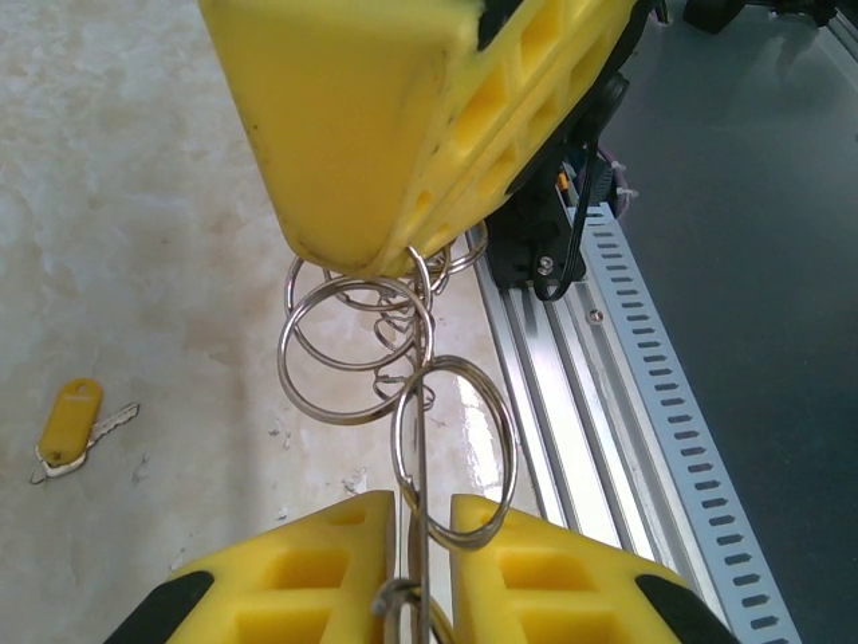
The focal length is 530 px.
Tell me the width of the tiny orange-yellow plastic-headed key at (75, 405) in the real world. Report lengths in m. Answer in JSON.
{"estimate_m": 0.022}
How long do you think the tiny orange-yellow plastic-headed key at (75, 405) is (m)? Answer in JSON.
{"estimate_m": 0.049}
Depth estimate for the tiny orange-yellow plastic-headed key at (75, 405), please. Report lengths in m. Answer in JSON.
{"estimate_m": 0.287}
